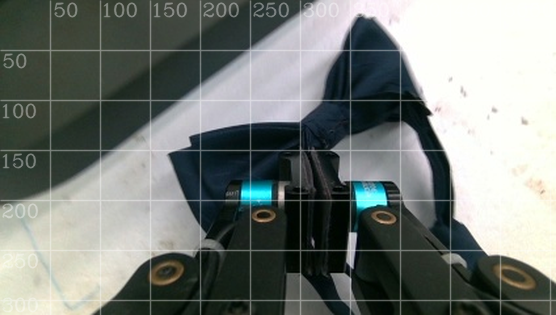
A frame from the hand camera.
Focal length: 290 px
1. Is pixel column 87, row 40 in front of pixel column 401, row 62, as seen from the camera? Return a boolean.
False
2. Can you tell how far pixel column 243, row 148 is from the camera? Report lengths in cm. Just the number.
11.7
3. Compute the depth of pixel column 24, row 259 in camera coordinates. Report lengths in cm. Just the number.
12.3
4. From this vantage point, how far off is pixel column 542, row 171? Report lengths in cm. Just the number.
13.0
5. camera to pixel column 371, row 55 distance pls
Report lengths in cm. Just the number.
13.2
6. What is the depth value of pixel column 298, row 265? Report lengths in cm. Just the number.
8.2
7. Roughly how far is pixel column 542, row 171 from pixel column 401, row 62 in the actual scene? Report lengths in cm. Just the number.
8.2
